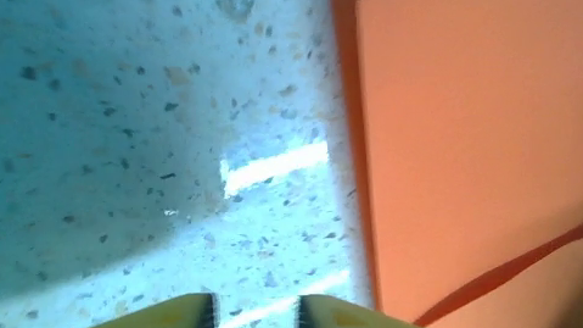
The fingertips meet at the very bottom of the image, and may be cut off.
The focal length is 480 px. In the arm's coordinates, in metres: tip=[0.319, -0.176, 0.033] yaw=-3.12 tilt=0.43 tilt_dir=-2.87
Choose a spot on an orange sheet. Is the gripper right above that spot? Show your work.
Orange sheet: at (491, 55)
Spot straight below the gripper: (218, 257)
Offset right in the image ≈ 0.075 m
Offset up in the image ≈ 0.042 m
Image right, in the arm's axes = (cos(yaw), sin(yaw)) = (cos(-3.12), sin(-3.12)) = (-1.000, -0.022)
Image up, in the arm's axes = (-sin(yaw), cos(yaw)) = (0.022, -1.000)
Move = offset right × image right + offset up × image up = 0.075 × (-1.000, -0.022) + 0.042 × (0.022, -1.000) = (-0.074, -0.044) m
Goal = tip + move = (0.319, -0.176) + (-0.074, -0.044) = (0.245, -0.220) m
Length of the move = √((-0.074)² + (-0.044)²) = 0.086 m
Lined up (within 0.02 m)? 0.086 ≥ 0.02, so no
